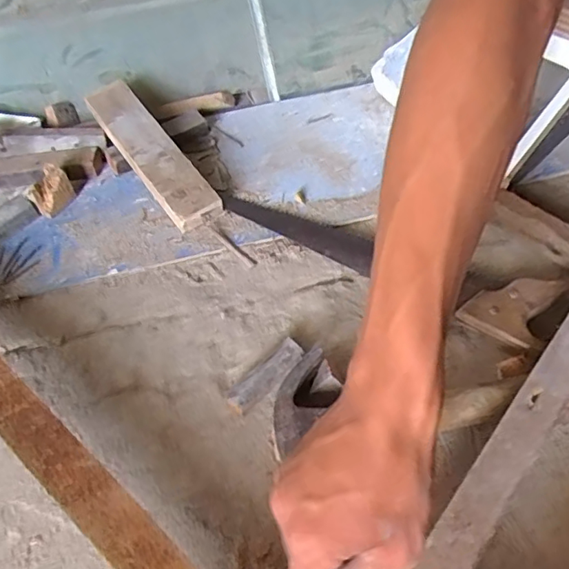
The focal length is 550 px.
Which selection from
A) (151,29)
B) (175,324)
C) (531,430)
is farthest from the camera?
(151,29)

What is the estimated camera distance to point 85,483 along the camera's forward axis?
0.382 m

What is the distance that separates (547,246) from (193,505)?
15.13 inches

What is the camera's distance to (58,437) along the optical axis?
40.2 cm

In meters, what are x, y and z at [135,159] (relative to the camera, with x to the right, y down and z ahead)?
(-0.160, -0.134, 0.577)

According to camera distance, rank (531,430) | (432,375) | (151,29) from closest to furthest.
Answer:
(432,375) < (531,430) < (151,29)

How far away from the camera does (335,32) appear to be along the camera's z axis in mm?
691

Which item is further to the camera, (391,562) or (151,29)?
(151,29)

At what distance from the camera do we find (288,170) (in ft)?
2.027

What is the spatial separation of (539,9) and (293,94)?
1.424 ft

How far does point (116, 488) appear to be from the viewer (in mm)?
383

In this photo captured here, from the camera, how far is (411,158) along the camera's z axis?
29.8 centimetres

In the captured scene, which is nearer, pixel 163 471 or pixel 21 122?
pixel 163 471

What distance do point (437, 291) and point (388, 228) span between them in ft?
0.149

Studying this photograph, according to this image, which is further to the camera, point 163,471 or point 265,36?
point 265,36

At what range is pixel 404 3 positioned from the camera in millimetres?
689

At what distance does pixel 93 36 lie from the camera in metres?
0.644

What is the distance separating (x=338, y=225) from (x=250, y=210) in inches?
3.70

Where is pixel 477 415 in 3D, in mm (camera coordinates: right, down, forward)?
(143, 97, 416)

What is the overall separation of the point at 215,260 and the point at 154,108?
235 mm

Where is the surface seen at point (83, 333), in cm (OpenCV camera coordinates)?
(-19.0, 4.6, 50.9)

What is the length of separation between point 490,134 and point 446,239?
6.0 cm

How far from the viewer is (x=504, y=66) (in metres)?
0.286
